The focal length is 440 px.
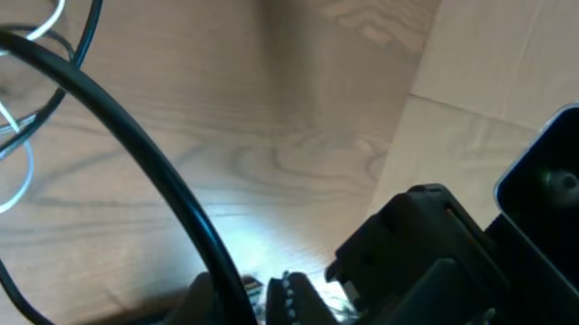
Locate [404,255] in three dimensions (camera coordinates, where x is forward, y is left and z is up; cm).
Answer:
(15.3, -3.8, -3.1)

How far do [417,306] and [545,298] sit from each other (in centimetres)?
4.8

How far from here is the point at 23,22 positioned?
277 millimetres

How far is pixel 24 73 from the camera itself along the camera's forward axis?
29.0cm

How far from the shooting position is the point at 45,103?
12.19 inches

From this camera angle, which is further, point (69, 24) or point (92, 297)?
point (92, 297)

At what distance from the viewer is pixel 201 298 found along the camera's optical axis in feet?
0.268

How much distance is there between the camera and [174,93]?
0.407 m

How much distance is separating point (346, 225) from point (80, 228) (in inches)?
22.96

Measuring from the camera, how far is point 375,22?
0.672 metres

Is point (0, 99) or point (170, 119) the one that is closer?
point (0, 99)

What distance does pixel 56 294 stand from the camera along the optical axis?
0.382 meters

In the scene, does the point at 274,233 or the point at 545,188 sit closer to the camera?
the point at 545,188

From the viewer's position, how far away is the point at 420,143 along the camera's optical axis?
87.7 cm

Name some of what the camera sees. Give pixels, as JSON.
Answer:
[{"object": "black cable", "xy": [128, 142]}]

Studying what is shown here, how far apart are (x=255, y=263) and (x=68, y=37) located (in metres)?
0.433

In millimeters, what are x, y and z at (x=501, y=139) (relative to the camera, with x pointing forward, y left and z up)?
(798, -370, 41)

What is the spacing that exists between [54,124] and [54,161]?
0.031 metres
